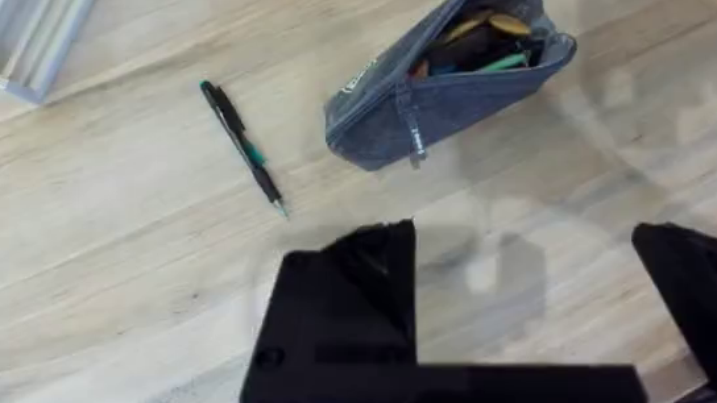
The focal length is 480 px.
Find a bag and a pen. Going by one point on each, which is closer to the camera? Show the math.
Bag: at (396, 112), depth ~ 38.5 cm
Pen: at (216, 98), depth ~ 43.5 cm
Compare the depths: 38.5 < 43.5
Answer: bag
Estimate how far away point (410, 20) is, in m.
0.47
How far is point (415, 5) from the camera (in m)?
0.47
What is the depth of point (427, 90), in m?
0.38
